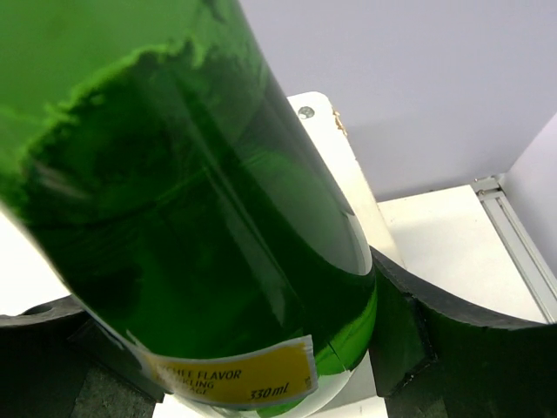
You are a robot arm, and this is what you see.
Query: Report the depth value at the spot at x=536, y=360.
Result: 43 millimeters
Query: Could you estimate how far the spot at x=439, y=152 is from the camera?
Result: 517 millimeters
Query: Which of the two, the spot at x=311, y=255 or the spot at x=524, y=64, is further from the camera?
Result: the spot at x=524, y=64
Query: Determine the distance from the spot at x=170, y=268 to the spot at x=497, y=98.
Result: 496 millimeters
